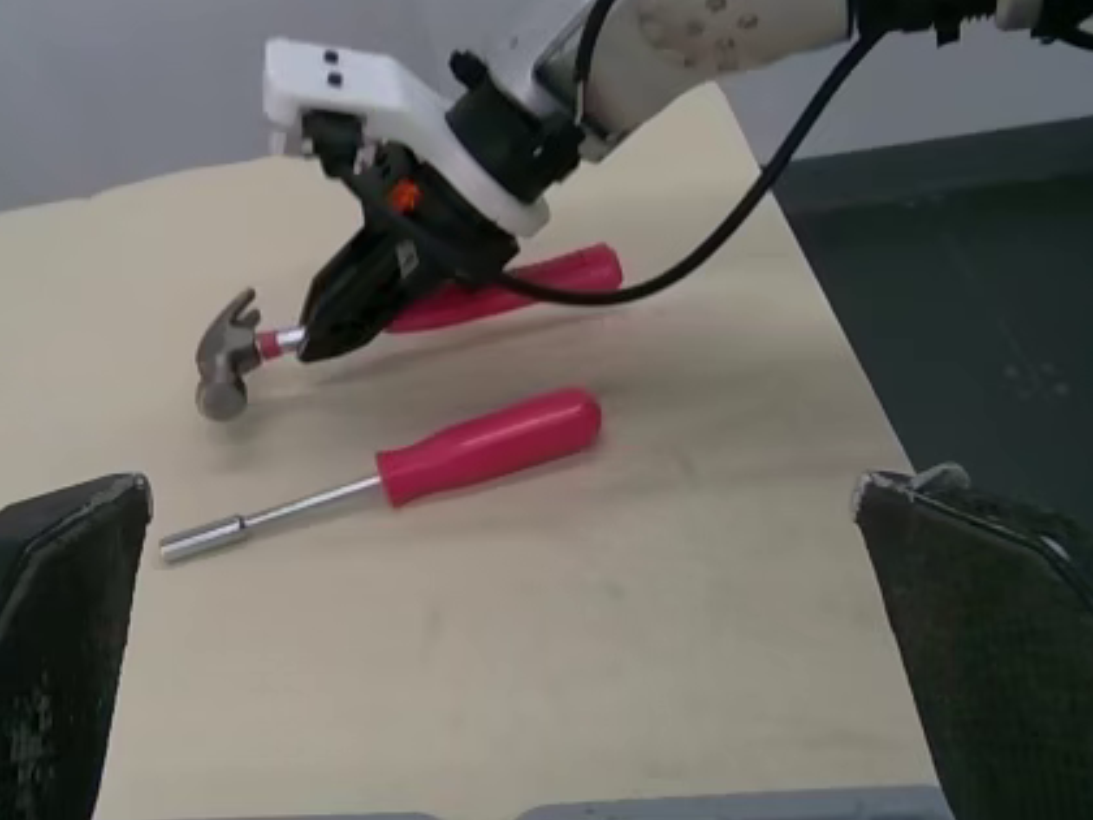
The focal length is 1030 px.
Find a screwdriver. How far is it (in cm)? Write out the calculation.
Pixel: (550, 428)
Endpoints: (161, 556), (598, 410)
Size in pixels = sqrt((598 - 161)^2 + (556 - 410)^2) = 461 px
Actual size: about 16.8 cm
Distance from the camera = focal length * actual size / size in pixels = 1030 * 16.8 / 461 = 37.5 cm
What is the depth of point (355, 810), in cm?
28.8
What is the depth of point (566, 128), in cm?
34.4
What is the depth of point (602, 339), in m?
0.421
